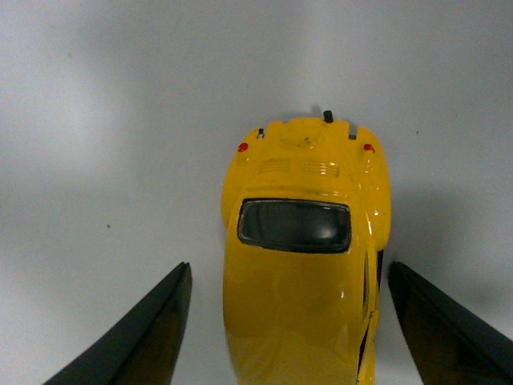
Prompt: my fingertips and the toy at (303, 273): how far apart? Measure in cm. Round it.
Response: 3

